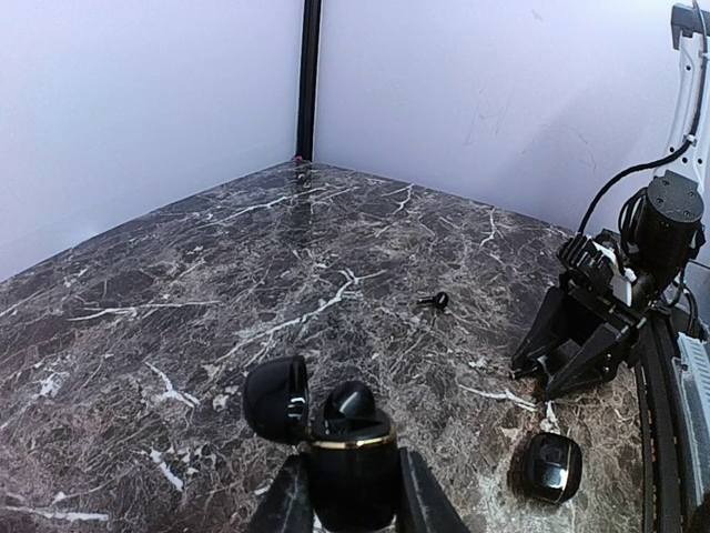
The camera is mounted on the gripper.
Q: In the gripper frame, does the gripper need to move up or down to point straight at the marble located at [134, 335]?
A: down
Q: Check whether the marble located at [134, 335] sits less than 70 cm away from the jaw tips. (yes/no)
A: yes
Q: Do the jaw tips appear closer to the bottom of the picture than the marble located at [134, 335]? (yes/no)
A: yes
